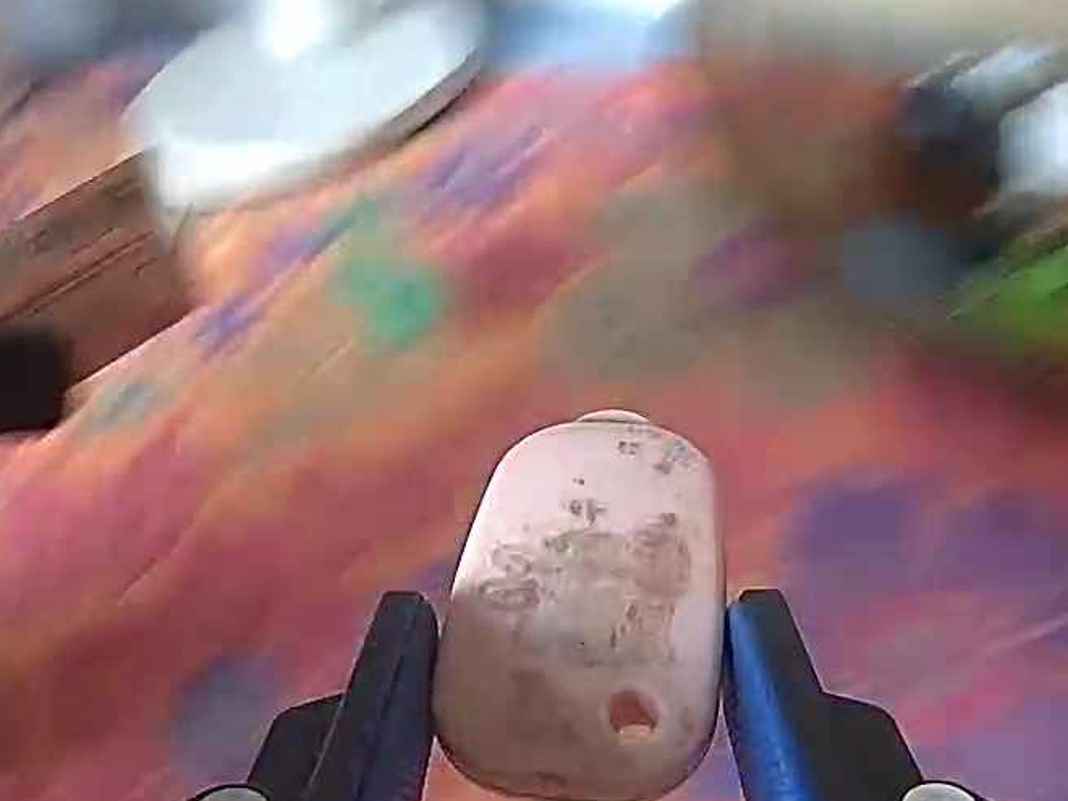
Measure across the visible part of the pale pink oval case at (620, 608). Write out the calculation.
Physical size ≈ 3.2 cm
Endpoints: (452, 595), (721, 617)
Size in the image = √((721 - 452)² + (617 - 595)²) = 270 px
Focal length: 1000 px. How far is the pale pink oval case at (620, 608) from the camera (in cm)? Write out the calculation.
Depth = focal length · physical size / size in the image = 1000 · 3.2 / 270 = 11.9 cm
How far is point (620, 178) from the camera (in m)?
0.357
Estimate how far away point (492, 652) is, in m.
0.111
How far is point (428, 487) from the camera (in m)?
0.260
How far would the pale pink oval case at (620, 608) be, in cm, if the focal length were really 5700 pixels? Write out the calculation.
Depth = focal length · physical size / size in the image = 5700 · 3.2 / 270 = 67.6 cm
